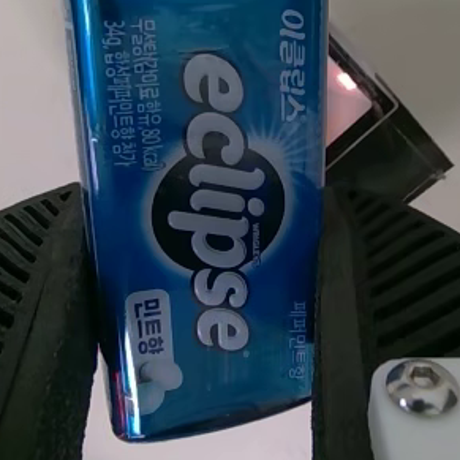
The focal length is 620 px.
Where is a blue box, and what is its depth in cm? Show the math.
Position in the image: (199, 67)
Edges: (88, 207), (320, 203)
Apparent size = √((320 - 88)² + (207 - 203)²) = 232 px
True size ≈ 3.6 cm
Distance = focal length × true size / apparent size = 620 × 3.6 / 232 = 9.6 cm
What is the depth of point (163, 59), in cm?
8.9
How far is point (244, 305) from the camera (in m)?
0.101
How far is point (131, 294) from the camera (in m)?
0.097
